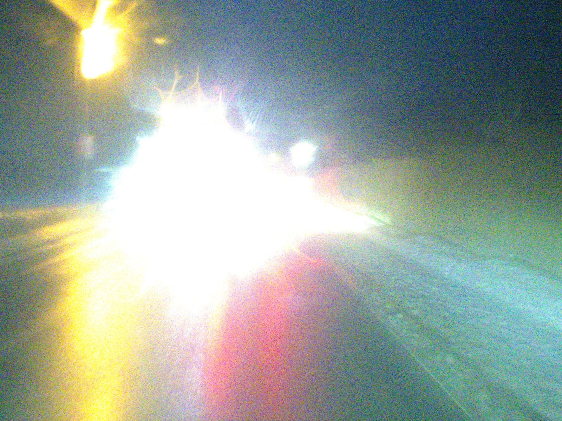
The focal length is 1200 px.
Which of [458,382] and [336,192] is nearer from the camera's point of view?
[458,382]

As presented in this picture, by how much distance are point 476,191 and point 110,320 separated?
1124 cm

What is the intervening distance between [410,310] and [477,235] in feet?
30.3

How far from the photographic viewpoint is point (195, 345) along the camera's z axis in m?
11.6

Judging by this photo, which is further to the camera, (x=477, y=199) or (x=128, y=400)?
(x=477, y=199)

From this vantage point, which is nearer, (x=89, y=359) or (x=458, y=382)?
(x=458, y=382)

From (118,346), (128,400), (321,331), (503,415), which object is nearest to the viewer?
(503,415)

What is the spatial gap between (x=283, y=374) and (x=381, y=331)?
2.92 metres

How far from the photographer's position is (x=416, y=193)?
107ft

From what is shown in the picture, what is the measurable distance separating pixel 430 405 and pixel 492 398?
0.44 metres

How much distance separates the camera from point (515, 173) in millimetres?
19766

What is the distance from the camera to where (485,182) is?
73.2ft

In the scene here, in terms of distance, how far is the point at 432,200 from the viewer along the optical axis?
97.4ft

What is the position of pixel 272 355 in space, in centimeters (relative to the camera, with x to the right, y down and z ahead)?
(-8, 132, 1101)

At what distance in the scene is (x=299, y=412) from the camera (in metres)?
8.20

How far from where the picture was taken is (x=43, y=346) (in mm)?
11268

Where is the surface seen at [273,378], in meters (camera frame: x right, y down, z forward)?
(-0.06, 1.32, 9.53)

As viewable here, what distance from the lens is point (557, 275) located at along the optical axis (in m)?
16.2

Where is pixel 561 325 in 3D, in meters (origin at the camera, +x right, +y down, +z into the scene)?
(2.92, 1.19, 12.59)

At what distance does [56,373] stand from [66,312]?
12.8ft

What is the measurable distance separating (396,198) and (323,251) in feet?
42.1

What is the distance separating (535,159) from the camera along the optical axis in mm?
18121

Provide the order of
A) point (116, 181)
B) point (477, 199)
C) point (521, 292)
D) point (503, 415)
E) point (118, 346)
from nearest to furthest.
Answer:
point (503, 415) → point (118, 346) → point (521, 292) → point (477, 199) → point (116, 181)
